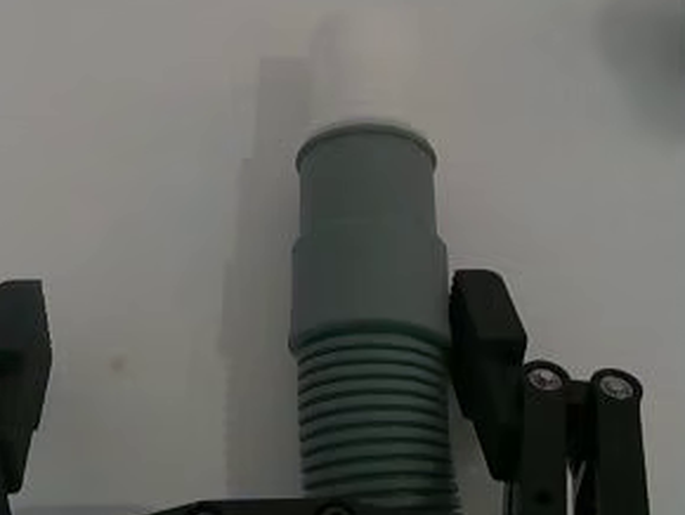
### the depth at pixel (405, 464)? (Unit: inches)
5.6in

### Is pixel (563, 468) more distant from the camera than 2.9in? (Y/N)
Y

### How far does the camera sit from pixel (506, 336)? (Unit: inches)
5.8in

### From the camera, how far is pixel (423, 334)? (Unit: inches)
5.8in

### I'm wondering how far pixel (506, 336) is from pixel (563, 468). (Unit: inches)
0.9in

### How far would I have to move to get from pixel (405, 464) to pixel (423, 334) in a straight line? (Unit: inches)
0.8in

